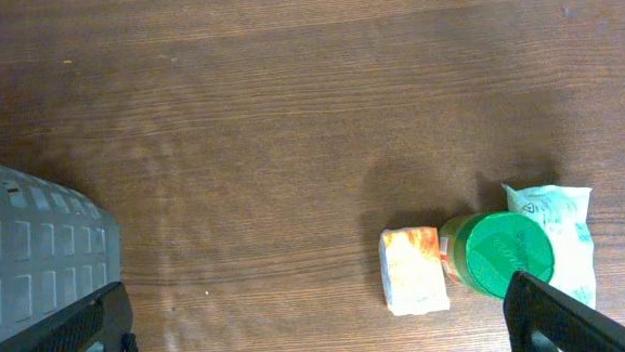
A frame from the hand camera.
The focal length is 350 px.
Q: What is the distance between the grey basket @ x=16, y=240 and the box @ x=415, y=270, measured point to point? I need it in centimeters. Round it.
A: 30 cm.
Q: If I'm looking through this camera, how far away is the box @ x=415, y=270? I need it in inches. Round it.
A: 13 in.
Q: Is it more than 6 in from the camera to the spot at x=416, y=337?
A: Yes.
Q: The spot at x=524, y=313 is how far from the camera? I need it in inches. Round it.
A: 3 in.
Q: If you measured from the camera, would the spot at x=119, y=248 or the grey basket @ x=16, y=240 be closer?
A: The grey basket @ x=16, y=240.
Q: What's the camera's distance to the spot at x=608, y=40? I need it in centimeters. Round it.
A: 38 cm.
